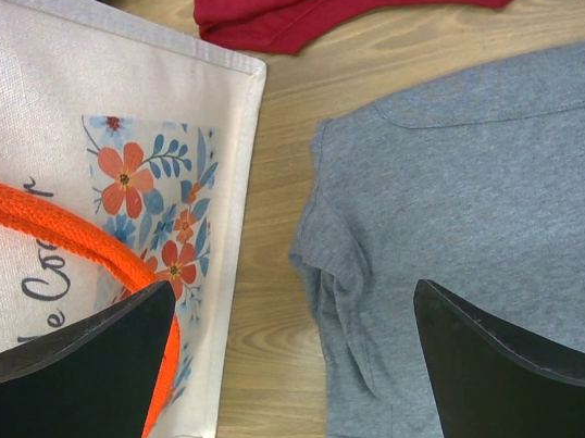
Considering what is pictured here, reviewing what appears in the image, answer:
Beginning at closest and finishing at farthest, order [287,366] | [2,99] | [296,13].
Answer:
[2,99] < [296,13] < [287,366]

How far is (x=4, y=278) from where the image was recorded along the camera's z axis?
0.551ft

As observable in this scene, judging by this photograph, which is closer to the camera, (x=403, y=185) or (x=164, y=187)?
(x=164, y=187)

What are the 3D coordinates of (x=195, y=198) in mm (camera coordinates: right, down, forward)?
(-68, -14, 304)

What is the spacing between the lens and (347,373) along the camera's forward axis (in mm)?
308

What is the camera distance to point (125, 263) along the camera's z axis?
210mm

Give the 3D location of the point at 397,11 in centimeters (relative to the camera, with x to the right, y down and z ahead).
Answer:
(7.4, -14.6, 30.1)

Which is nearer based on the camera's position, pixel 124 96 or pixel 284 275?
pixel 124 96

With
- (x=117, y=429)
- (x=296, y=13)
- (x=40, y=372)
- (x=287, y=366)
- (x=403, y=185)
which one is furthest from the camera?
(x=287, y=366)

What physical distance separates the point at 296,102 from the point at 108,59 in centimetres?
14.9

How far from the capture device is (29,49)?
0.183 m

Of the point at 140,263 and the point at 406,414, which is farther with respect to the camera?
the point at 406,414

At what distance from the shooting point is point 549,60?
0.246 meters

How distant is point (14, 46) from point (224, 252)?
207 mm

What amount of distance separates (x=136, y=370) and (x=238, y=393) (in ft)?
0.906

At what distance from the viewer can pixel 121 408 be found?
107 millimetres

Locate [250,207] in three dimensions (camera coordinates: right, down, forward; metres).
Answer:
(-0.034, -0.009, 0.354)

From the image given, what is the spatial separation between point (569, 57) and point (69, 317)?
0.299 metres

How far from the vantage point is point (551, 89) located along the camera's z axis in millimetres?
243

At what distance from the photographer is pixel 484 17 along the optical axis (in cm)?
28.0

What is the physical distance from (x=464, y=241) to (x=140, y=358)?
0.210 m

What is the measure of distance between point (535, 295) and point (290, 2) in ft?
0.861

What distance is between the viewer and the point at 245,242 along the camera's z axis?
35.7 centimetres
